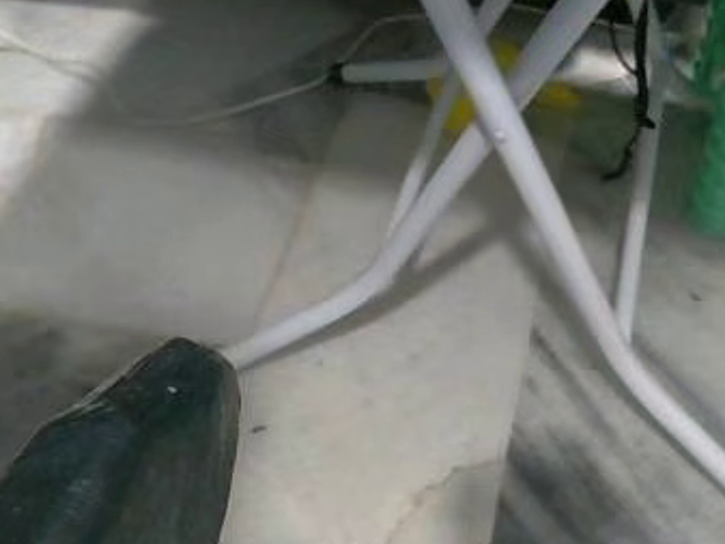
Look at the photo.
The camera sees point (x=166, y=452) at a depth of 7.8 cm.
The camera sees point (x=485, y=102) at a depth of 58.0 cm.
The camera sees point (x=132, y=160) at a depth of 113.1 cm.
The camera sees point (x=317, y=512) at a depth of 80.8 cm.
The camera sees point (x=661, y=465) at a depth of 80.2 cm.
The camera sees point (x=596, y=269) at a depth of 96.0 cm.
